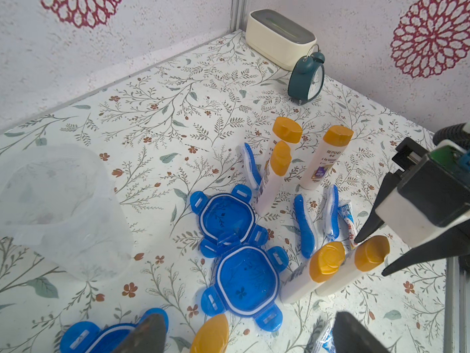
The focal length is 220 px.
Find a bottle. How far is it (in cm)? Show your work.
Pixel: (336, 139)
Endpoints: (307, 189), (344, 126)
Size in pixels = √((344 - 307)² + (189 - 126)²) = 73 px
Actual size ≈ 11.6 cm
Depth = focal length × actual size / size in pixels = 220 × 11.6 / 73 = 35.0 cm
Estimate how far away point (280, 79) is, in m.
0.599
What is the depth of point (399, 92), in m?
0.634
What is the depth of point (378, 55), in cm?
61.4
